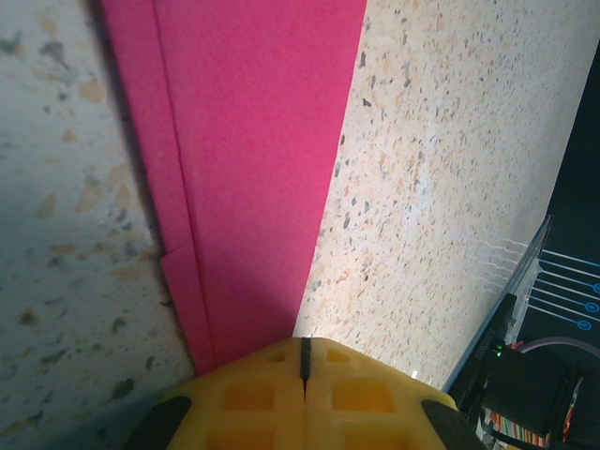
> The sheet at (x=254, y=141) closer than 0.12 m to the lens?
yes
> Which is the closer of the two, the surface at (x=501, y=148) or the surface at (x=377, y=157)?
surface at (x=377, y=157)
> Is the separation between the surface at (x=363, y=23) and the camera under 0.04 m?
no
